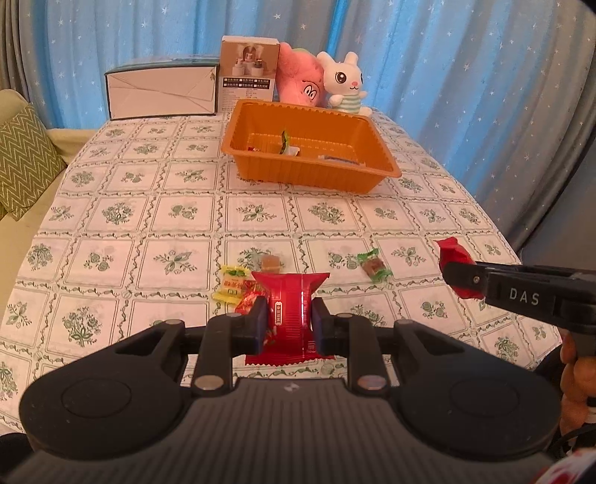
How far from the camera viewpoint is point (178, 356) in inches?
3.19

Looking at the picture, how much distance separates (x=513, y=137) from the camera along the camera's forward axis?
2.811 ft

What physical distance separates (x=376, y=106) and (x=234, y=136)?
2.261ft

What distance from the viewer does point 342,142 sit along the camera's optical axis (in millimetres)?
559

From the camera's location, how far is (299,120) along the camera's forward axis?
20.77 inches

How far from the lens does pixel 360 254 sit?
34.1cm

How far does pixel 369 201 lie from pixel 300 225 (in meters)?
0.14

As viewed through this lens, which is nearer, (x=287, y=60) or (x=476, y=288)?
(x=476, y=288)

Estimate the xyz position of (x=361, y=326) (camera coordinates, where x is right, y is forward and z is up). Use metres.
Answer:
(0.025, 0.092, -0.032)

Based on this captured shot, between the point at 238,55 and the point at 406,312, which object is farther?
the point at 238,55

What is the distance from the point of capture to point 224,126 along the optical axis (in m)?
0.56

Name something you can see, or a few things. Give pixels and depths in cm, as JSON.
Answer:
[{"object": "worktop", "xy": [149, 223], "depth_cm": 33.8}, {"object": "red snack packet", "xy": [291, 305], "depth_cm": 14.5}]

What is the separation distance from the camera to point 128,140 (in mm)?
477

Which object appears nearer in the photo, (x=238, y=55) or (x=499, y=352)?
(x=499, y=352)

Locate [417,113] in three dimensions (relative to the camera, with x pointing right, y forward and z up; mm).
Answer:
(470, 888, 454)

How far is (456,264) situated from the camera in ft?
0.58

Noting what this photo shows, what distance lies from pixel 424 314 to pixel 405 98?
84.8cm

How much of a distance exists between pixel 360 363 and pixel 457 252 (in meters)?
0.17
